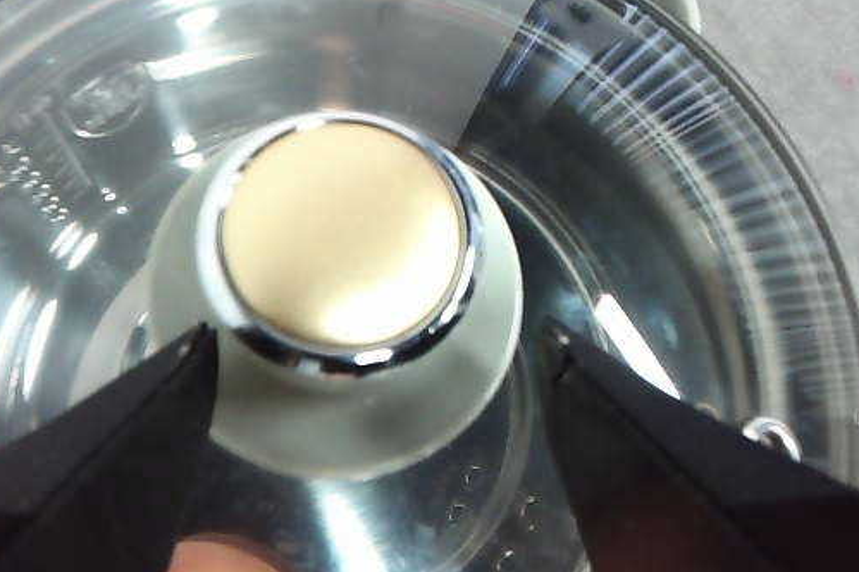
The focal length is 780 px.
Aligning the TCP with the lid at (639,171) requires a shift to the right.
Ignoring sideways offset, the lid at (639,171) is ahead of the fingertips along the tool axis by 0.093m.
